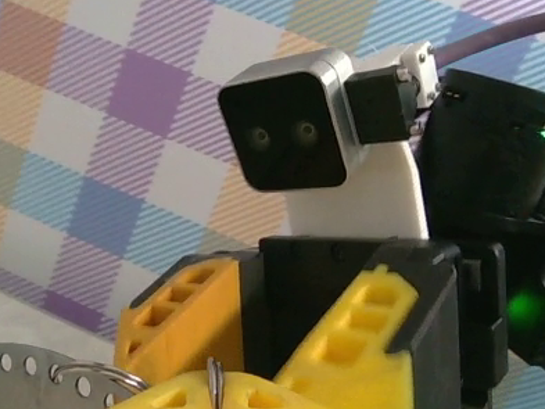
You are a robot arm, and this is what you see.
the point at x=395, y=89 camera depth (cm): 17
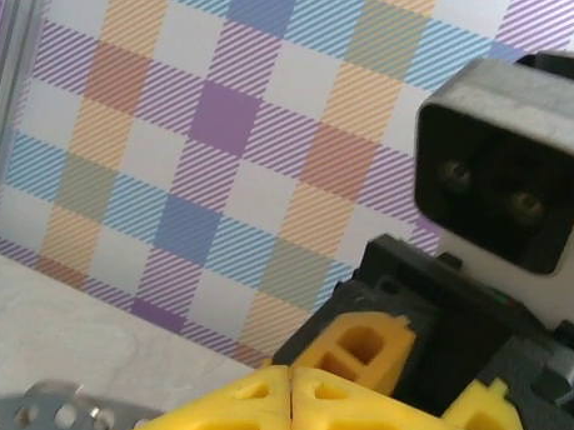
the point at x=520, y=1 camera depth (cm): 62
